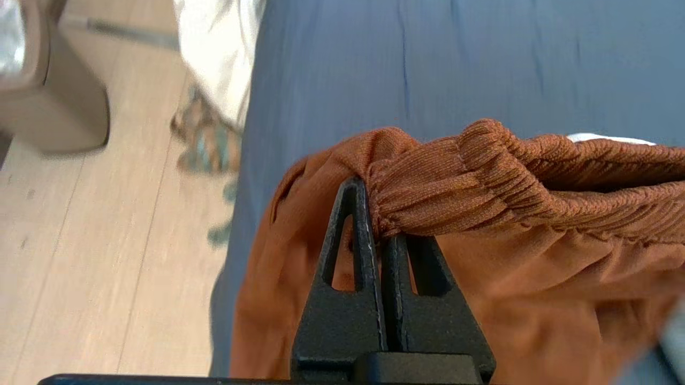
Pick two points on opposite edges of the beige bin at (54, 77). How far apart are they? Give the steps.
Physical span: about 30.6 cm
Endpoints: (54, 24), (54, 152)
Span in the image = 152 - 24 = 128 px
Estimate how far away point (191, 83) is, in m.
1.058
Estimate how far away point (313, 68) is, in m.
0.449
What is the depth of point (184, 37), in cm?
69.5
